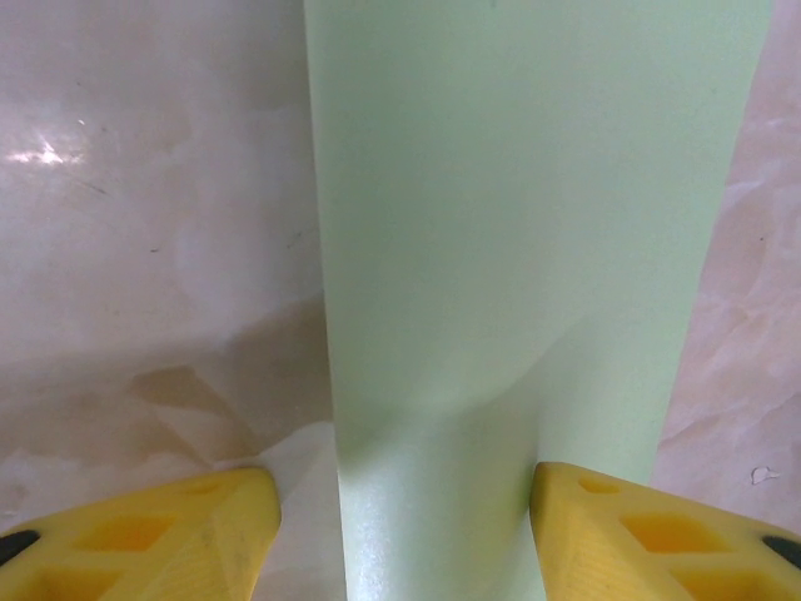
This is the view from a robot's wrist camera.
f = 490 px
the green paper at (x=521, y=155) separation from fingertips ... 6 cm
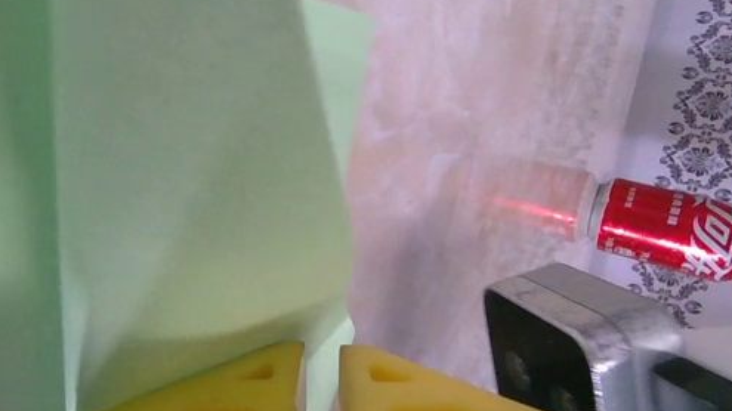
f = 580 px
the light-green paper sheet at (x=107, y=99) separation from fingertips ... 6 cm
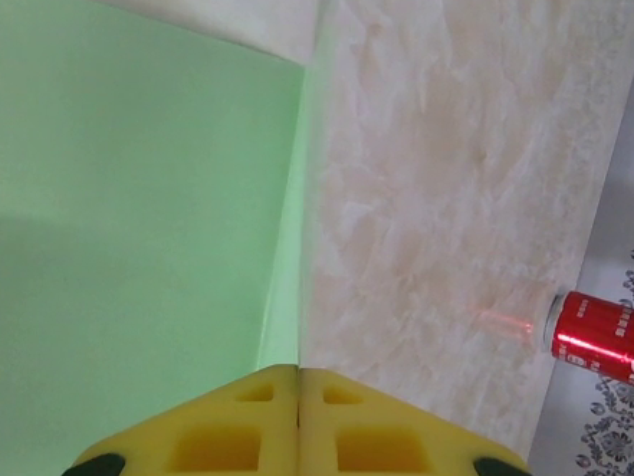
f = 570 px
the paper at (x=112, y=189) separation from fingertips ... 6 cm
